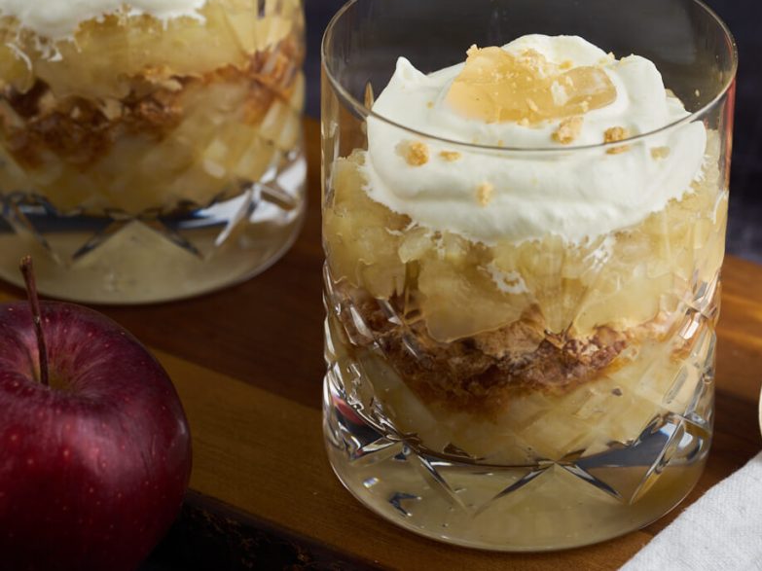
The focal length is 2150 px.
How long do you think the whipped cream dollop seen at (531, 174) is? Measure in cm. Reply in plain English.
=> Somewhere around 6.5 cm.
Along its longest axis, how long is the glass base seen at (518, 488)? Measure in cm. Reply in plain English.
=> 7.5 cm.
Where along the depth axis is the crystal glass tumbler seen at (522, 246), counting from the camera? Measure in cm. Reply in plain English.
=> Looks like 40.7 cm.
